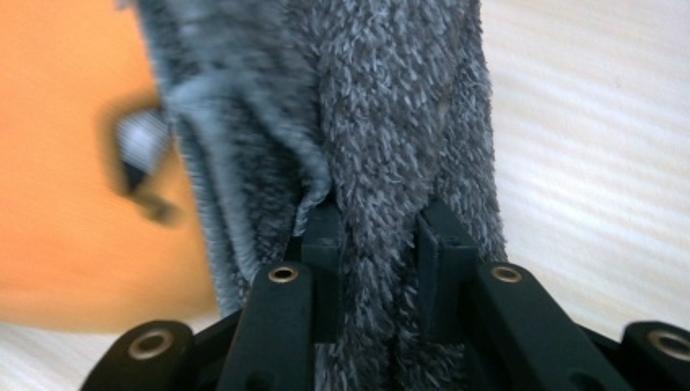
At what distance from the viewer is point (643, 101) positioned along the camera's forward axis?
17.1cm

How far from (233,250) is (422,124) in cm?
5.9

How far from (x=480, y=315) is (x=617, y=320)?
116mm

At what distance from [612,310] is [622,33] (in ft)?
0.471

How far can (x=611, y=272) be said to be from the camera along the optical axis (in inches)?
5.73

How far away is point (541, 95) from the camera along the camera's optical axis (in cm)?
17.4

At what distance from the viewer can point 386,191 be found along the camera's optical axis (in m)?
0.085

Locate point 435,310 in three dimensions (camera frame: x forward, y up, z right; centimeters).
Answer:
(7.5, -2.4, 1.9)

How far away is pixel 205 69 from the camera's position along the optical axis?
87 mm

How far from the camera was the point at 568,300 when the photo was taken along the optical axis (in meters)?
0.143

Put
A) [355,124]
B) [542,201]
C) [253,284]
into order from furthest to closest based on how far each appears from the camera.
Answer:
[542,201]
[355,124]
[253,284]

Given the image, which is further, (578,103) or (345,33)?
(578,103)

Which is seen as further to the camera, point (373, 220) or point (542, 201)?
point (542, 201)

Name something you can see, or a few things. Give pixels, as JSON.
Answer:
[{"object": "orange plush toy", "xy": [74, 202]}]

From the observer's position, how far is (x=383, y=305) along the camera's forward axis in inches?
3.21

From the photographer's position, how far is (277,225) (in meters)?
0.094

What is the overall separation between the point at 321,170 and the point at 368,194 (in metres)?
0.015

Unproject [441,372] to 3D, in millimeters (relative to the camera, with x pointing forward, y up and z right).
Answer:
(83, -42, 23)
